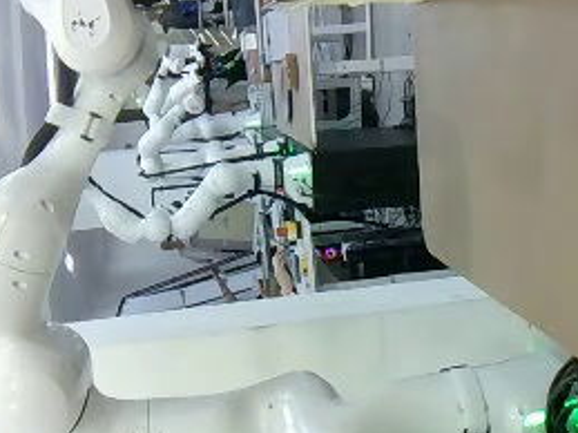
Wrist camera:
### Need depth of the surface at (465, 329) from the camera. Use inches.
80.8 inches

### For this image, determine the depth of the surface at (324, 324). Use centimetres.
198.0 centimetres

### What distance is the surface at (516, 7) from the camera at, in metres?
0.730 metres

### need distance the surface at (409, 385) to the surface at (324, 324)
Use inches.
40.5 inches

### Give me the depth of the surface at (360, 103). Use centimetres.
416.5 centimetres

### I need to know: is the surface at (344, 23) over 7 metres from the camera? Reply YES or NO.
NO

